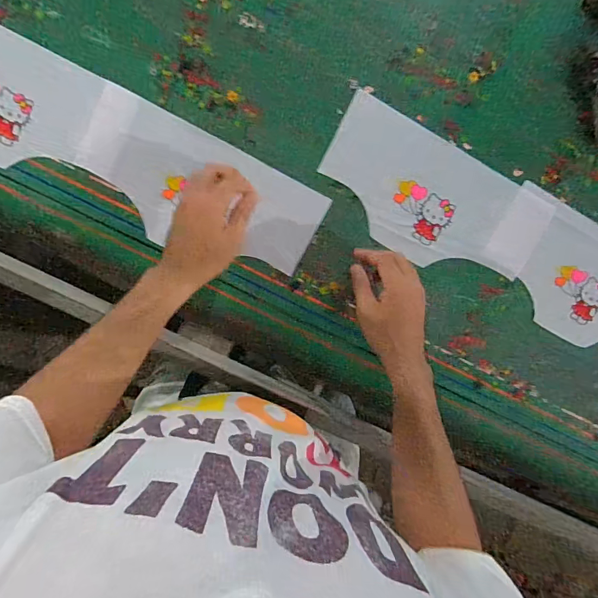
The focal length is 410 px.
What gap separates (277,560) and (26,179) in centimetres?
54.1

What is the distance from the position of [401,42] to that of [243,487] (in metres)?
0.542

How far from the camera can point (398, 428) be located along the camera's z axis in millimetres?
482

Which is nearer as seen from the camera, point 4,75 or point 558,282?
point 4,75

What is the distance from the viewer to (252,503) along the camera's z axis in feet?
1.019

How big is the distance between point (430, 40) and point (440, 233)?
0.242 meters

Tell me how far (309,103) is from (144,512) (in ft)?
1.580

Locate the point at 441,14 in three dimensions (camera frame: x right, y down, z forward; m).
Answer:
(0.179, -0.357, 0.518)

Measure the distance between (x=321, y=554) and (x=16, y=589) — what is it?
7.08 inches

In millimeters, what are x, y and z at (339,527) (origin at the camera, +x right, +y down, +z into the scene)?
(32, 180, 325)

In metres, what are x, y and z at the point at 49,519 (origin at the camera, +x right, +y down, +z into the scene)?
(-0.140, 0.123, 0.231)

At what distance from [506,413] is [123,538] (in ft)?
1.824

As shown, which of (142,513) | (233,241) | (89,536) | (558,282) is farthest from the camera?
(558,282)

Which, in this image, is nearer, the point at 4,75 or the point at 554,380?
the point at 4,75

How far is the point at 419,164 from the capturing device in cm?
54.8

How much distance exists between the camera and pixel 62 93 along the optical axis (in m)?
0.508

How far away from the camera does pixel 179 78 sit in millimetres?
517

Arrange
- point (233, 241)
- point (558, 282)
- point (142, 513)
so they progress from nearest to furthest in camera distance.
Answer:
point (142, 513)
point (233, 241)
point (558, 282)

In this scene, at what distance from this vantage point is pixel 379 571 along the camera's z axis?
0.293 meters

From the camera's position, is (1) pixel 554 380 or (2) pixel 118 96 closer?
(2) pixel 118 96

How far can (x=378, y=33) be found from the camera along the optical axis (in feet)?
1.715

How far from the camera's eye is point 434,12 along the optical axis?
518 mm

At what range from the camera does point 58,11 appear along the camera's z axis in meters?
0.500
